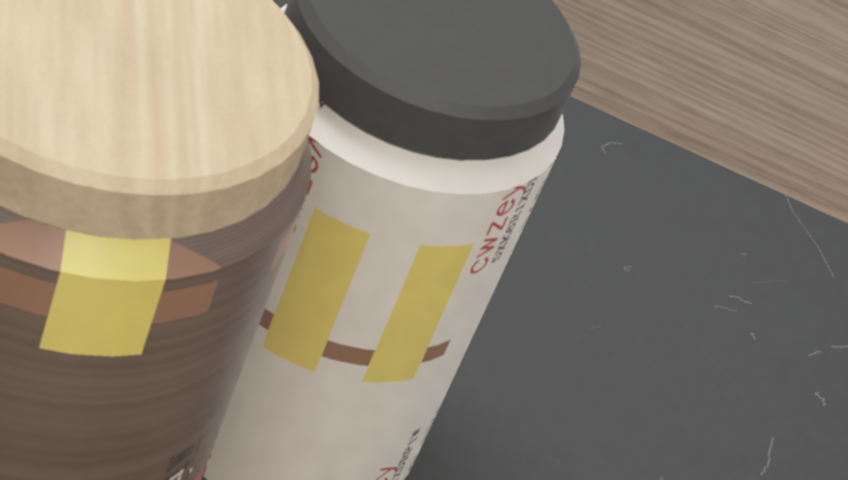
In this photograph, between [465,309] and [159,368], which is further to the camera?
[465,309]

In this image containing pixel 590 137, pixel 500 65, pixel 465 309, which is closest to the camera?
pixel 500 65

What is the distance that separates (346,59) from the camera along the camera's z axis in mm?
431

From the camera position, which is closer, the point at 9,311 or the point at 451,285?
the point at 9,311

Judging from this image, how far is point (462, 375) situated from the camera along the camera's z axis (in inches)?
22.45

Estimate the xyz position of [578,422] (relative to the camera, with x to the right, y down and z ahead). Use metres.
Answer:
(0.041, 0.049, 0.571)

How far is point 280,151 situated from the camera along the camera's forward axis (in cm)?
39.6

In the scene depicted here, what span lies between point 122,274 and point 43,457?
51 mm

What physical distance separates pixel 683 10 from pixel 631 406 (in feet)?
4.44

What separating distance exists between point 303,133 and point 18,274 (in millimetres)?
60

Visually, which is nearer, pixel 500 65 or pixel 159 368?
pixel 159 368

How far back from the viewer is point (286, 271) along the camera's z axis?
1.511 feet

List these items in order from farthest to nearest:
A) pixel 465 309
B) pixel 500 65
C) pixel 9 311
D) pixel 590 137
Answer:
pixel 590 137, pixel 465 309, pixel 500 65, pixel 9 311

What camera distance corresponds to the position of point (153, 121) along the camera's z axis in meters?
0.39

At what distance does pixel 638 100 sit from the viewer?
69.93 inches

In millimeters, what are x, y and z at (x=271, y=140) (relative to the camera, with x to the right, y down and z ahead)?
(-28, -19, 396)

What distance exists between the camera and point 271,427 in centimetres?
48.7

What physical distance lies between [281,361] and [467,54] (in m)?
0.08

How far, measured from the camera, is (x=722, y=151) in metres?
1.76

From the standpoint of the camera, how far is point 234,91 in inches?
15.89

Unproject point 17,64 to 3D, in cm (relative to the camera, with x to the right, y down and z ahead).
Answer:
(-7.4, -3.2, 38.9)

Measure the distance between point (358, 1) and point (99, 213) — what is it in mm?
91

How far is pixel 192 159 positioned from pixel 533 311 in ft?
0.75
